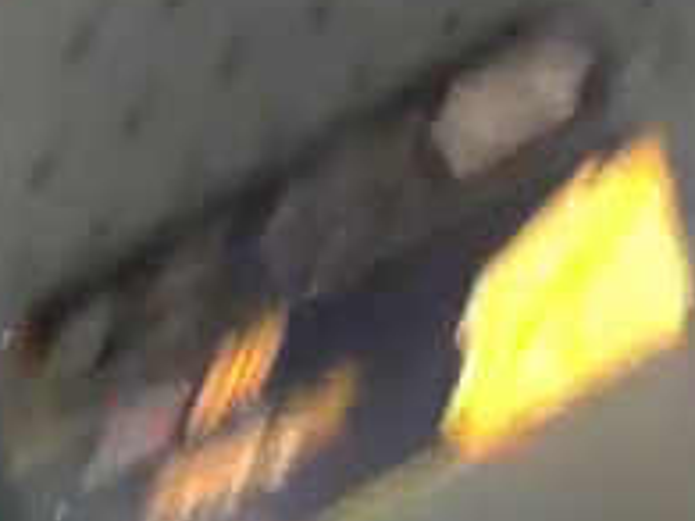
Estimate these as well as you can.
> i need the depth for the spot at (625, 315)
Estimated at 32.6cm.
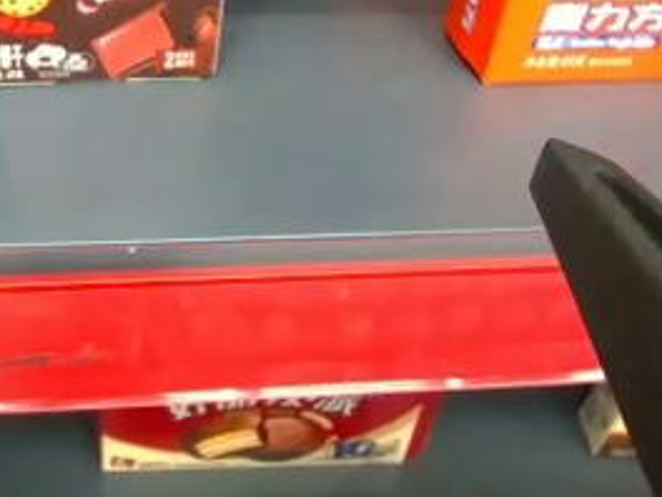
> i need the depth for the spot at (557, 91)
Estimated at 33.1cm.
